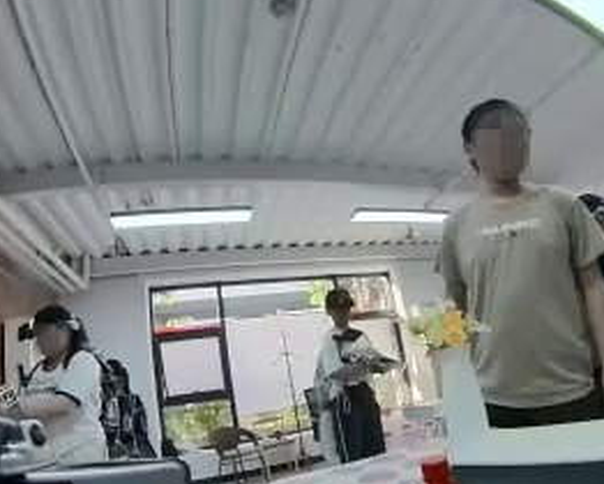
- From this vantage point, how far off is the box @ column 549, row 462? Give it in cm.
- Maybe 27.1 centimeters.
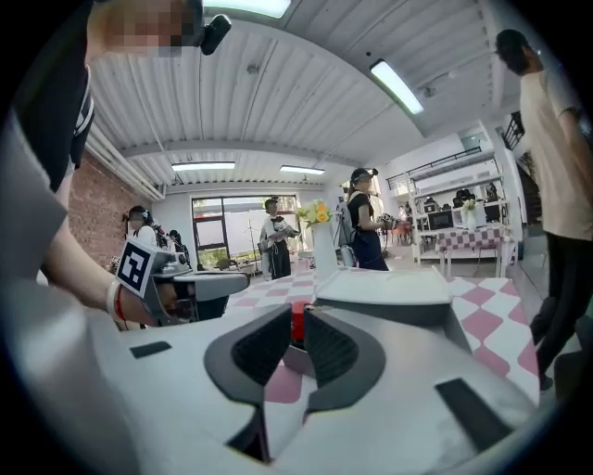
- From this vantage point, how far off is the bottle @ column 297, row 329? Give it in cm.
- Maybe 15.7 centimeters.
